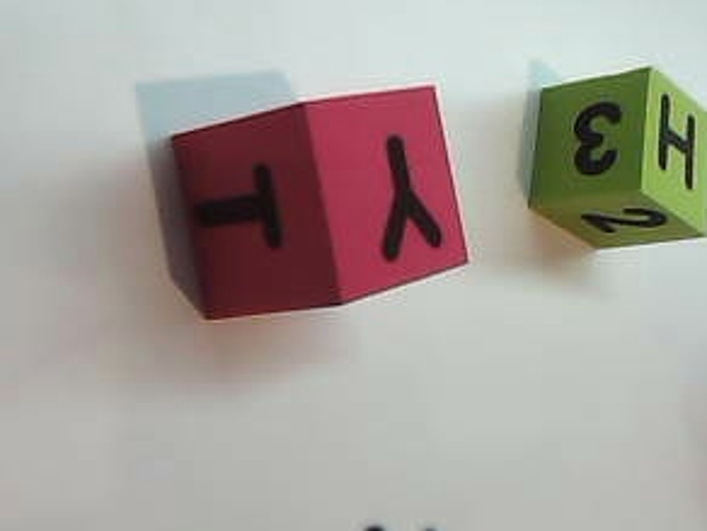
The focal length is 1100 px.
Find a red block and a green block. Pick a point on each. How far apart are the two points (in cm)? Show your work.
Red block: pixel (320, 202), depth ~ 26.0 cm
Green block: pixel (621, 156), depth ~ 39.5 cm
Difference across the image ~ 8.6 cm
Depth difference = 39.5 - 26.0 = 13.5 cm
Total distance = sqrt(difference across the image**2 + depth difference**2) = sqrt(8.6**2 + 13.5**2) = 16.0 cm
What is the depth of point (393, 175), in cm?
28.0
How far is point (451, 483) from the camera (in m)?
0.354
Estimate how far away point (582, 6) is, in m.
0.471
